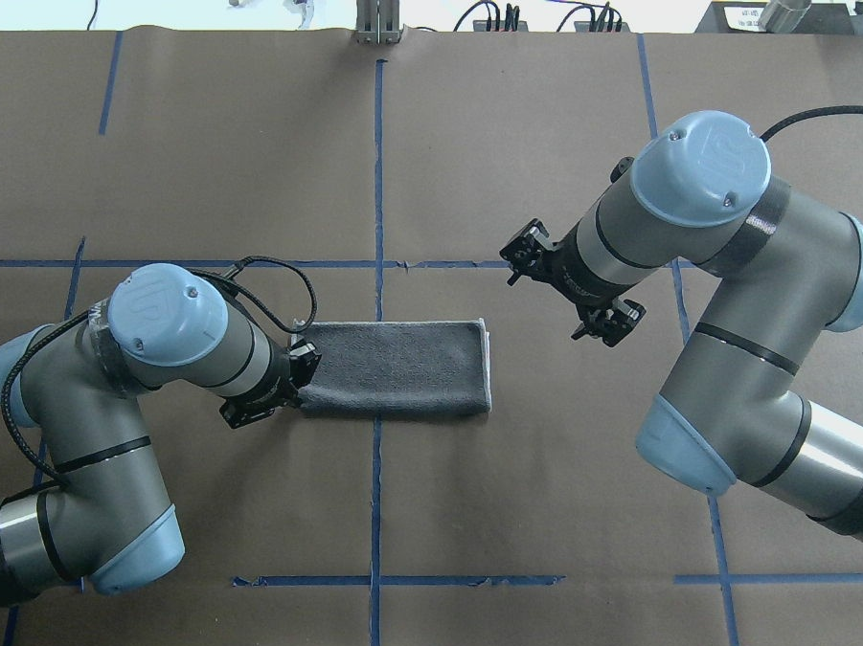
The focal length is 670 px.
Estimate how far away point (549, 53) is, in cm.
102.8
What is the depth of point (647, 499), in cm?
79.1
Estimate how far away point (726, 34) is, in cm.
104.3
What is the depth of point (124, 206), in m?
0.93
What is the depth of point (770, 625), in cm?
74.2
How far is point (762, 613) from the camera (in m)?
0.75
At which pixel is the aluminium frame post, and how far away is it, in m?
(376, 21), 0.992 m
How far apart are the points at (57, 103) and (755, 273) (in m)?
0.96
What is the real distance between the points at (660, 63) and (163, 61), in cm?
75.6
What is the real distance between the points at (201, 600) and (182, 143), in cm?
62.1
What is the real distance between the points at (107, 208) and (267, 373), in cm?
45.4
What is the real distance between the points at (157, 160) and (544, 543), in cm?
72.9
